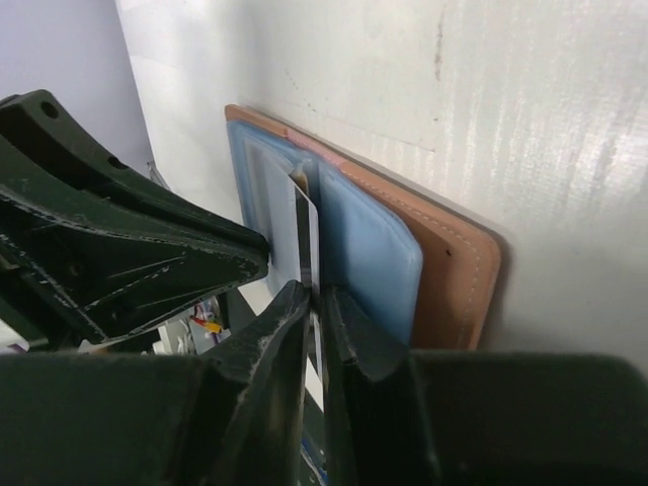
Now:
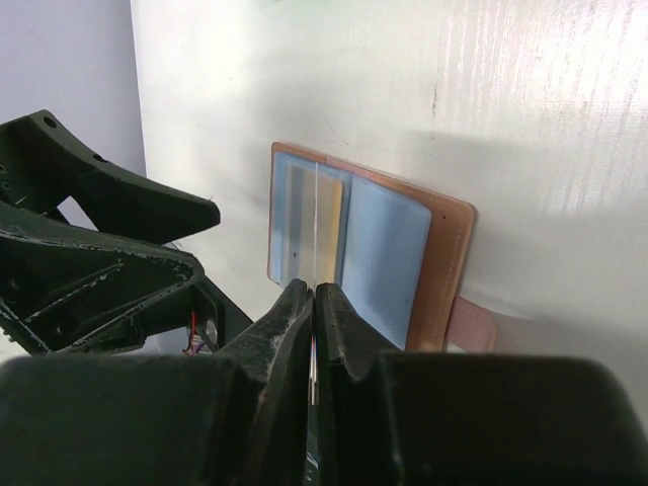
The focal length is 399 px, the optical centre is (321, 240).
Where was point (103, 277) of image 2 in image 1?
moved
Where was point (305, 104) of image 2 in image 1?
[261, 43]
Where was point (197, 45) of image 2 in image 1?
out of view
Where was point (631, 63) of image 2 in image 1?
out of view
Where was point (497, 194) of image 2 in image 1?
[549, 248]
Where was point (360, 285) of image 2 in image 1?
hidden
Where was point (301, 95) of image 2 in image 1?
[255, 28]
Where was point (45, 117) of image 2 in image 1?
moved
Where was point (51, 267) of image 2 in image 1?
moved
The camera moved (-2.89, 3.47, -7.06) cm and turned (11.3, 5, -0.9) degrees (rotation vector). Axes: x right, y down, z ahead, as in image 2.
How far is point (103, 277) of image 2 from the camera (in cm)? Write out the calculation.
Same point in image 1: it moved, so can't triangulate
Estimated depth ~ 19.2 cm
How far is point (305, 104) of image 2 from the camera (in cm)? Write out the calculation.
Same point in image 1: (261, 43)
Lens distortion: small
Without the rotation = (261, 43) rotated by (-11.3, -5, 0.9) degrees = (233, 130)
Parallax in x = 233 - 305 = -72 px
Pixels from centre = 233 - 321 = -88 px
Depth = (focal length * move right - pixels from centre * move ahead) / parallax = (399 * (-2.89) - (-88) * (-7.06)) / (-72) = (-1153.11 - 621.28) / (-72) = -1774.39 / (-72) = 24.6 cm
